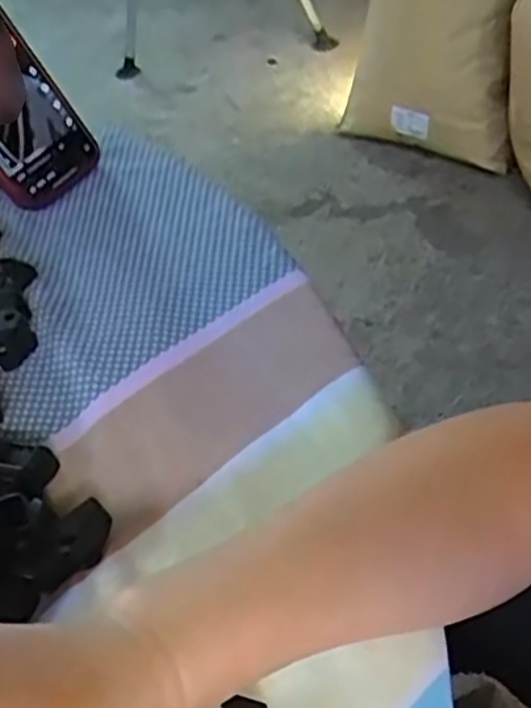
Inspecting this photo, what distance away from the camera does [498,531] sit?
28.7cm

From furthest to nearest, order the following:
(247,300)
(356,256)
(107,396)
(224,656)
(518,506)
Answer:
(356,256) > (247,300) > (107,396) > (518,506) > (224,656)

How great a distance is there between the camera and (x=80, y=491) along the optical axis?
0.375 metres

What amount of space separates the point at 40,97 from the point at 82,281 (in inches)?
5.78

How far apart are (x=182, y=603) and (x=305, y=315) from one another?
241 mm

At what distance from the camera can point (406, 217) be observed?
191.1 cm

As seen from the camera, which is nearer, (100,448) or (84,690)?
(84,690)

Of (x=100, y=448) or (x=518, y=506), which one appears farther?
(x=100, y=448)

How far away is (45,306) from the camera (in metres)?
0.490

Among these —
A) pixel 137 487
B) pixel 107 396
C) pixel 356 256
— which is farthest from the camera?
pixel 356 256

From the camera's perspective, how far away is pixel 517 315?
5.217 ft

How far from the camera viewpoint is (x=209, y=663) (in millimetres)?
242

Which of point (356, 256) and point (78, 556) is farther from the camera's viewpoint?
point (356, 256)

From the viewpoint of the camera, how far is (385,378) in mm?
1500

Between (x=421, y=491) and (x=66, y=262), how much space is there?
315 mm

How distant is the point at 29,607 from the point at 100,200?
1.047ft

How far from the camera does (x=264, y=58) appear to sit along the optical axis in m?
2.627

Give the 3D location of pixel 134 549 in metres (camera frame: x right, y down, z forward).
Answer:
(-0.059, 0.089, 0.344)

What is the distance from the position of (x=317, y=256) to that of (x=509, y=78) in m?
0.562

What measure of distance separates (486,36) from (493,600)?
5.759ft

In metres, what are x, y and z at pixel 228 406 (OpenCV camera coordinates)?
(-0.019, 0.028, 0.399)

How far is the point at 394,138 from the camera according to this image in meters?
2.109

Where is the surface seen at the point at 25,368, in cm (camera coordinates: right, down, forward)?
(-13.2, 1.1, 45.0)
